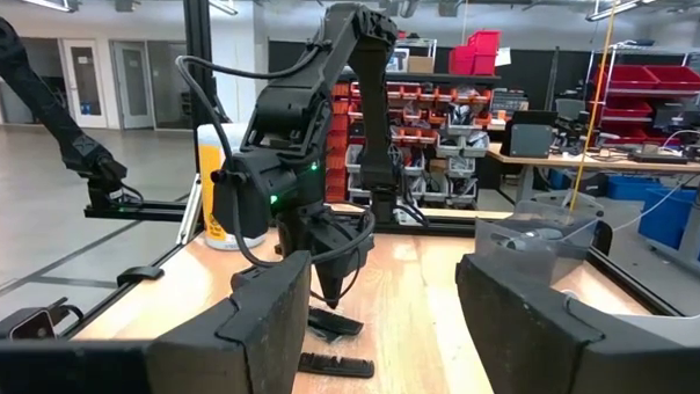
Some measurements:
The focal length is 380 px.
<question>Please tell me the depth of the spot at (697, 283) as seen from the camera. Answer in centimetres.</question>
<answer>235.8 cm</answer>
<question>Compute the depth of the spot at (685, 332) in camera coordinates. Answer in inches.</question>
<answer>15.5 in</answer>
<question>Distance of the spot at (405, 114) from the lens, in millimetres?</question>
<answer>2413 mm</answer>
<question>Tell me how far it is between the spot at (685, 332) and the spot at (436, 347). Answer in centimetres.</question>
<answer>26.0 cm</answer>
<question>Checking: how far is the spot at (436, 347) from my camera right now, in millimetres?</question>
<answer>428 mm</answer>
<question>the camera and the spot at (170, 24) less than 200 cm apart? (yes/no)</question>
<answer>no</answer>
